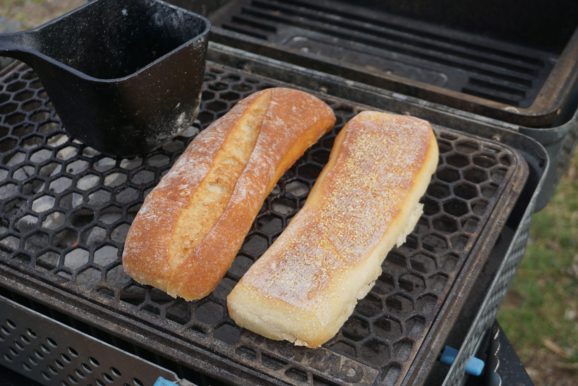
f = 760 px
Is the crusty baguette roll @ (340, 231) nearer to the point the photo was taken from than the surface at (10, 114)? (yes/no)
Yes.
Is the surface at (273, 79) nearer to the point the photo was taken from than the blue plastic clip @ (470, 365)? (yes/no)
No.
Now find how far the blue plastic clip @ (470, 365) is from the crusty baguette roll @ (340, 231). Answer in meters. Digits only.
0.140
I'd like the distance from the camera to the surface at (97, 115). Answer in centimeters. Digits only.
56.0
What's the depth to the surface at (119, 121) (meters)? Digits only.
0.562
